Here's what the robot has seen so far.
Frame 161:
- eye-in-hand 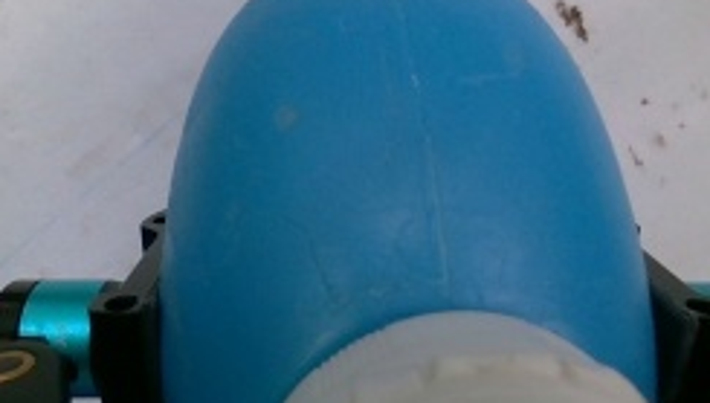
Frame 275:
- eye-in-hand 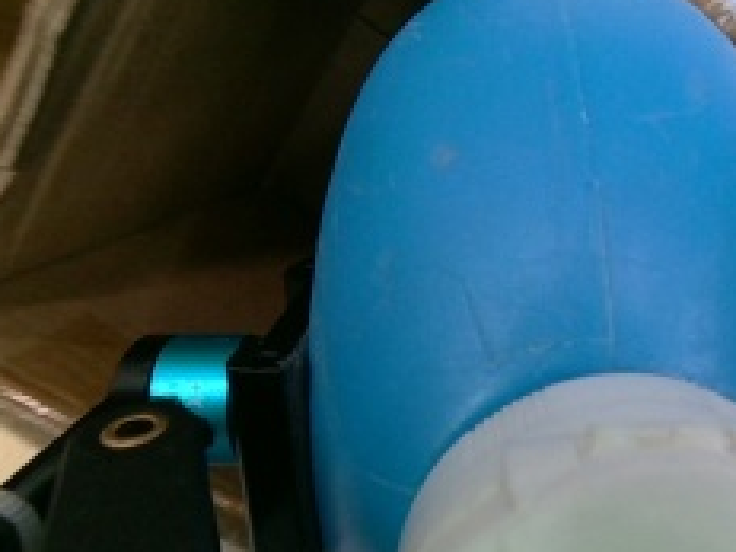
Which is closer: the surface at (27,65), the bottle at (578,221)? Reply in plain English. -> That would be the bottle at (578,221).
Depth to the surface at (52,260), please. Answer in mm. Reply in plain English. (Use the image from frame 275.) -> It's roughly 134 millimetres from the lens.
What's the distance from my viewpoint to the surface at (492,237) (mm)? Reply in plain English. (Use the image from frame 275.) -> Approximately 73 millimetres.
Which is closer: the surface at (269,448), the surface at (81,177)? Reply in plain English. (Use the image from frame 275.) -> I'd say the surface at (269,448).
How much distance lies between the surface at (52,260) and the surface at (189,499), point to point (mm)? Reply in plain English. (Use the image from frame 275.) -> It's about 81 millimetres.
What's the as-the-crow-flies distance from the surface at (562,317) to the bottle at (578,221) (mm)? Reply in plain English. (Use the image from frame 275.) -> Approximately 10 millimetres.
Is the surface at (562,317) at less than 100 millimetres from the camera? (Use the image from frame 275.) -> Yes.
